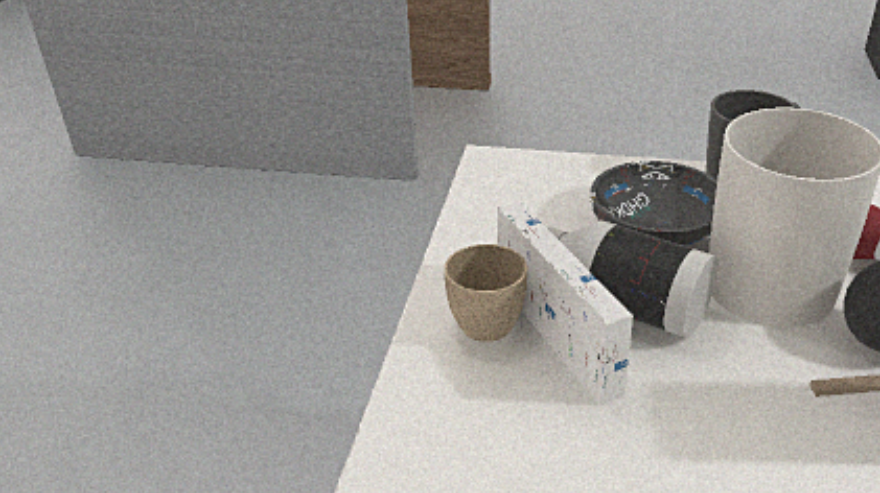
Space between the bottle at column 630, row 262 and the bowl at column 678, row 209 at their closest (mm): 22 mm
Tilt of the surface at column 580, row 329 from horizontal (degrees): 90 deg
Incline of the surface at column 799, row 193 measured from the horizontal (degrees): 90 deg
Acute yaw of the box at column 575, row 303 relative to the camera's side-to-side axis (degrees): 67 deg
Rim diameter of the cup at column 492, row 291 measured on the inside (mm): 55 mm
